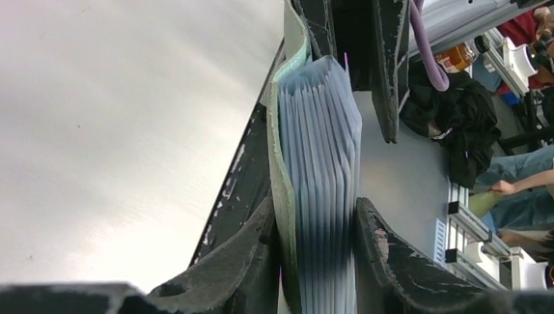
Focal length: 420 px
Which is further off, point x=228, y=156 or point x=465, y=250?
point x=465, y=250
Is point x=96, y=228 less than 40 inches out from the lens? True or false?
true
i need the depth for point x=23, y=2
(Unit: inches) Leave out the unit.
17.9
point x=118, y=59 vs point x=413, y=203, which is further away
point x=413, y=203
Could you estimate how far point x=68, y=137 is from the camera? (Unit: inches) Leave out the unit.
17.5
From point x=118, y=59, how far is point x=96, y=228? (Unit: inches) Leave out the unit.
7.7
